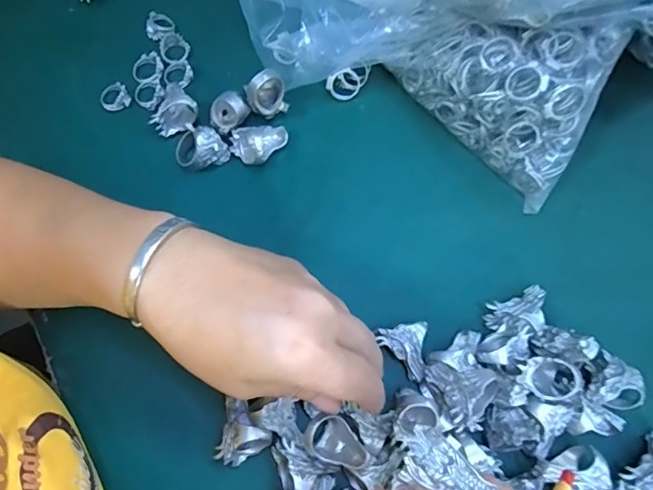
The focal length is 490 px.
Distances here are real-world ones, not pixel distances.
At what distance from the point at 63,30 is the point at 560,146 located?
1.233ft

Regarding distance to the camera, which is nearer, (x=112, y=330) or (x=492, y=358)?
(x=112, y=330)

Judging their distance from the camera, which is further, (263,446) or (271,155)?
(271,155)

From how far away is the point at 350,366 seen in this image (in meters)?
0.217

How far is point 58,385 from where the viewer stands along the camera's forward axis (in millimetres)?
291

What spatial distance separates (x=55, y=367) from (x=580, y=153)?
389 millimetres

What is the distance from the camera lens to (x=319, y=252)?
331 mm

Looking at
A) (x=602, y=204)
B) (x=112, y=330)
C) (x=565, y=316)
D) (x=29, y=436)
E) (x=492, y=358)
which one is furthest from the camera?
(x=602, y=204)

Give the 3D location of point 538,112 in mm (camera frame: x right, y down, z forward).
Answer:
(126, -78, 331)

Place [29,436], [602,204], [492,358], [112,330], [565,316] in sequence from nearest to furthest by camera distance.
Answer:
[29,436] < [112,330] < [492,358] < [565,316] < [602,204]

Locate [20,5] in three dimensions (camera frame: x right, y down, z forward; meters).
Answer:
(-0.249, -0.193, 0.389)

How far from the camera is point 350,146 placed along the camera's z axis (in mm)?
368

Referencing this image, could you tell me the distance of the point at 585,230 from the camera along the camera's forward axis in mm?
360

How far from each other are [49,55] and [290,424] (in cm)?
34.0

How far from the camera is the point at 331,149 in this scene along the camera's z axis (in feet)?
1.196

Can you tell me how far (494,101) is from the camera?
0.337m

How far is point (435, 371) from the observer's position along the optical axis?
292 mm

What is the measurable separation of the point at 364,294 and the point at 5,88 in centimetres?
31.9

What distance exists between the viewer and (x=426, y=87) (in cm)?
36.0

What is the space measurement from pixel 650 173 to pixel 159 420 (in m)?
0.371

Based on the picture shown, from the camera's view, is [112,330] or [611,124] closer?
[112,330]

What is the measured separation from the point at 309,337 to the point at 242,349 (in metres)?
0.028

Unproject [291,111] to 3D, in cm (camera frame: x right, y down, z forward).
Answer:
(-2.8, -9.5, 37.1)
